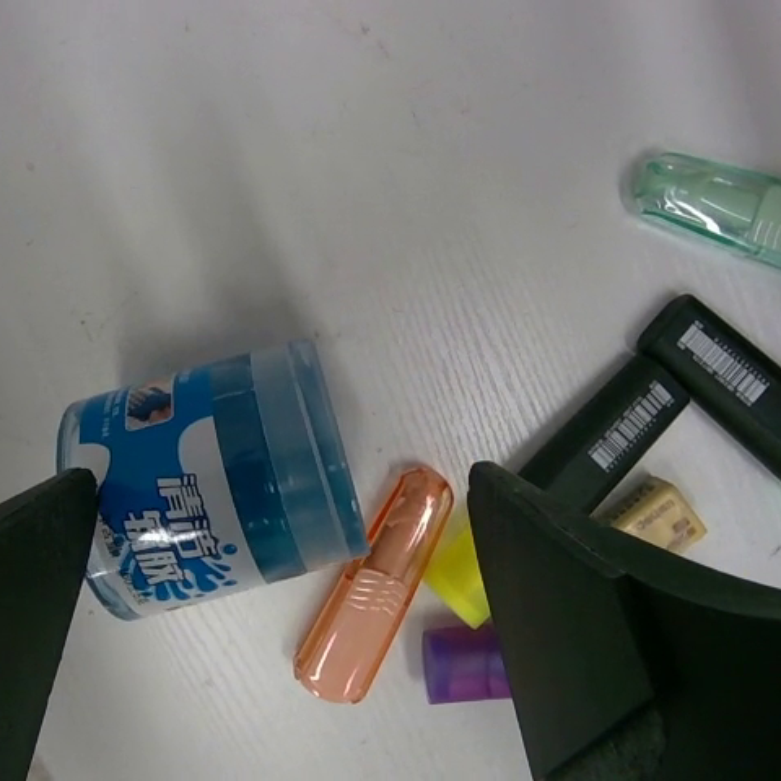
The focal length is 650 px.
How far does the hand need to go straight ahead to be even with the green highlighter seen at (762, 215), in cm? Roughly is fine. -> approx. 9 centimetres
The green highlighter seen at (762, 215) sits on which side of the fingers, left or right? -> right
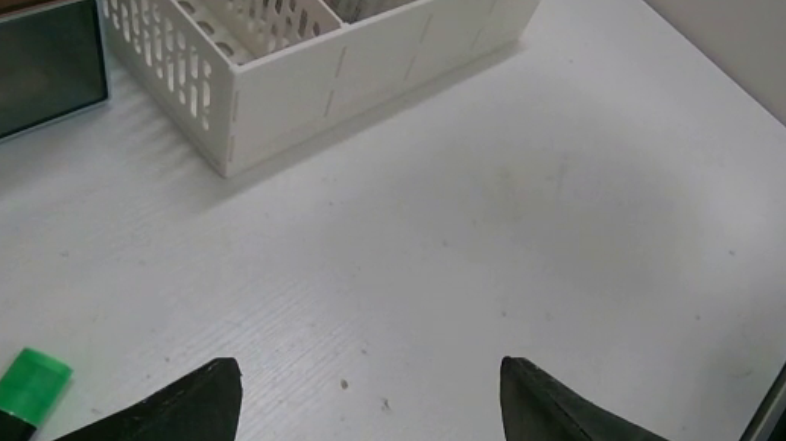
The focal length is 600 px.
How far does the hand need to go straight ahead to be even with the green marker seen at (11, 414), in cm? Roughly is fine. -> approx. 5 centimetres
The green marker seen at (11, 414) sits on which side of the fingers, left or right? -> left
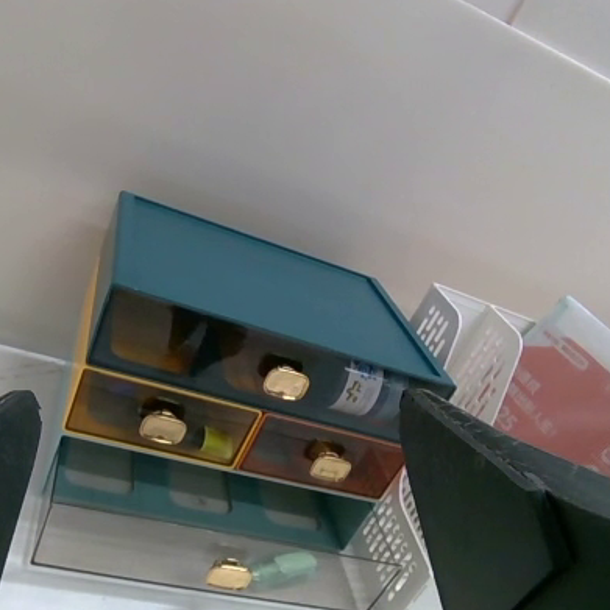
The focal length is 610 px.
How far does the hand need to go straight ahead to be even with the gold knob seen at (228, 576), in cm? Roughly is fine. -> approx. 8 centimetres
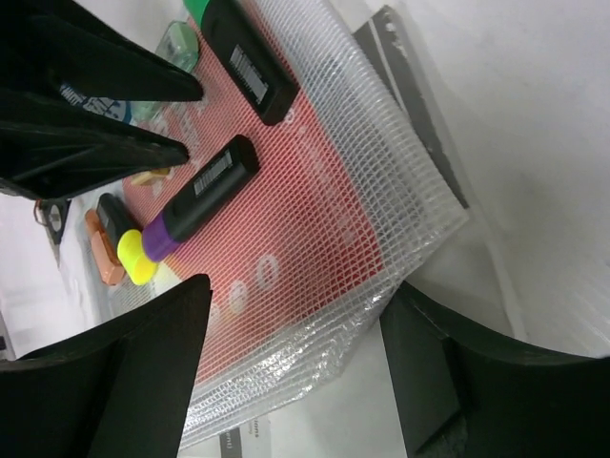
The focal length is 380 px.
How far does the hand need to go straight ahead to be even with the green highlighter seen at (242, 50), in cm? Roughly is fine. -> approx. 9 centimetres
